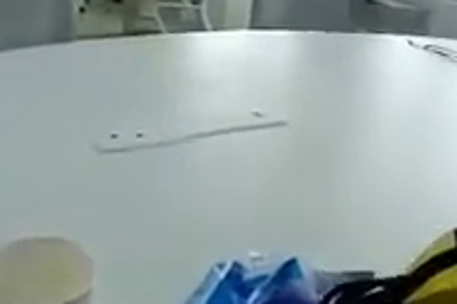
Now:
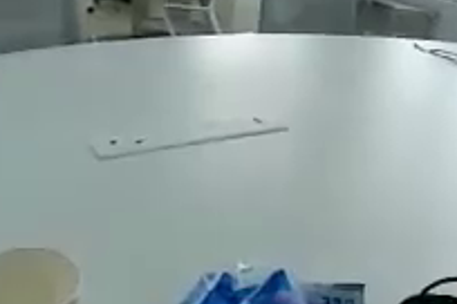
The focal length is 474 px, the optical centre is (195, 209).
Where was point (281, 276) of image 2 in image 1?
[293, 264]
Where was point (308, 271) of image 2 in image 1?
[318, 259]
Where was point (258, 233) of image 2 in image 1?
[262, 225]
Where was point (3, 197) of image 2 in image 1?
[5, 192]
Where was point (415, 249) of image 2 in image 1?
[419, 239]
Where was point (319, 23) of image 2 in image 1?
[312, 20]
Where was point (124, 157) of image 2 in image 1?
[126, 151]
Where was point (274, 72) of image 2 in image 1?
[271, 68]
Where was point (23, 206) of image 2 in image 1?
[26, 201]
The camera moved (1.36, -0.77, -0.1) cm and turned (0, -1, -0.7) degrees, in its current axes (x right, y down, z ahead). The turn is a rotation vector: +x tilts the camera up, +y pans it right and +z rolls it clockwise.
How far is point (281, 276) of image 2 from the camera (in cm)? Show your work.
In image 1: (293, 264)
Lens distortion: small
Without the rotation = (293, 264) rotated by (0, 1, 0.7) degrees = (301, 265)
Shift in x = 301 - 281 = 20 px
Pixels from centre = 301 - 195 = 106 px
Depth = (focal length × move right - pixels from centre × move ahead) / shift = (474 × 1.36 - 106 × (-0.1)) / 20 = (644.64 - (-10.6)) / 20 = 655.24 / 20 = 32.8 cm
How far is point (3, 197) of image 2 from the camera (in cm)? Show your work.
In image 1: (5, 192)
Lens distortion: too large to triangulate
Depth by eye ≈ 48.4 cm
